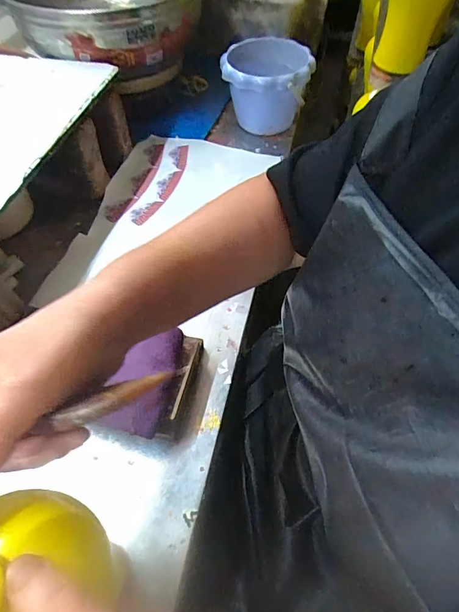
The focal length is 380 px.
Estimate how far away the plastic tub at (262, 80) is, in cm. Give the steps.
Opposite edges: (266, 36), (266, 136)
Real size ≈ 18.0 cm
Apparent size = 136 − 36 = 100 px
Distance = focal length × real size / apparent size = 380 × 18.0 / 100 = 68.4 cm
